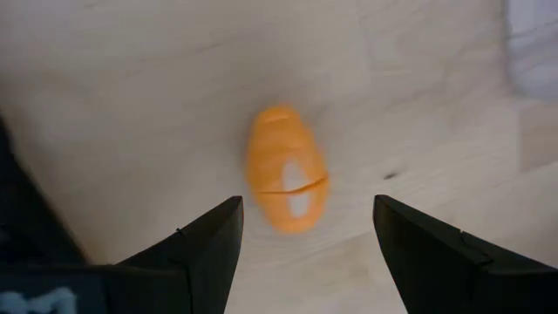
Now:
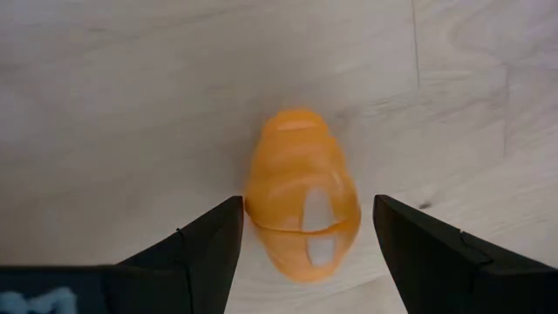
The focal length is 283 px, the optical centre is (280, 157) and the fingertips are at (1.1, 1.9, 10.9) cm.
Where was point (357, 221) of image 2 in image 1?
[326, 183]
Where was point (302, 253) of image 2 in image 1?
[285, 208]
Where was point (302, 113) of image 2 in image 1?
[281, 109]
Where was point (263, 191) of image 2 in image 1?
[256, 164]
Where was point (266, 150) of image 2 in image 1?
[256, 137]
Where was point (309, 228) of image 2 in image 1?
[287, 188]
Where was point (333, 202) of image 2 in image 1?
[305, 169]
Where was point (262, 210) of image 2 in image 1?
[254, 180]
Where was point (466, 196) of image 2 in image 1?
[425, 167]
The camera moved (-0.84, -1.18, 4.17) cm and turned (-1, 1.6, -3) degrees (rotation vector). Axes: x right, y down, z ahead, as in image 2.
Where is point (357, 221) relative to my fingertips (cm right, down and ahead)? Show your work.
Match in image 1: (326, 183)
Lens distortion: small
With the camera's turn undone = (326, 183) rotated by (1, -1.6, 3) degrees = (317, 180)
Shift in y = 180 - 221 = -41 px
Pixels from centre = 180 - 157 = 23 px
Depth = (focal length · move down - pixels from centre · move ahead) / shift = (283 · (-1.18) - 23 · 4.17) / (-41) = (-333.94 - 95.91) / (-41) = -429.85 / (-41) = 10.5 cm
Right of the camera = (x - centre x) · depth / focal length = (357 - 280) · 10.5 / 283 = 2.9 cm
Down from the camera = (y - centre y) · depth / focal length = (221 - 157) · 10.5 / 283 = 2.4 cm
Offset = (right, down, depth) - fingertips = (2.9, 2.4, 10.5) - (1.1, 1.9, 10.9) = (1.8, 0.5, -0.4) cm
Between the fingers? yes
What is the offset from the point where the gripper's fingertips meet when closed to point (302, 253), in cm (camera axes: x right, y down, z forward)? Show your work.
Match in image 1: (285, 208)
Lens distortion: small
With the camera's turn undone = (285, 208) rotated by (1, -1.6, 3) degrees = (275, 203)
Shift in y = 203 - 253 = -50 px
Pixels from centre = 203 - 157 = 46 px
Depth = (focal length · move down - pixels from centre · move ahead) / shift = (283 · (-1.18) - 46 · 4.17) / (-50) = (-333.94 - 191.82) / (-50) = -525.76 / (-50) = 10.5 cm
Right of the camera = (x - centre x) · depth / focal length = (302 - 280) · 10.5 / 283 = 0.8 cm
Down from the camera = (y - centre y) · depth / focal length = (253 - 157) · 10.5 / 283 = 3.6 cm
Offset = (right, down, depth) - fingertips = (0.8, 3.6, 10.5) - (1.1, 1.9, 10.9) = (-0.3, 1.7, -0.4) cm
Between the fingers? maybe
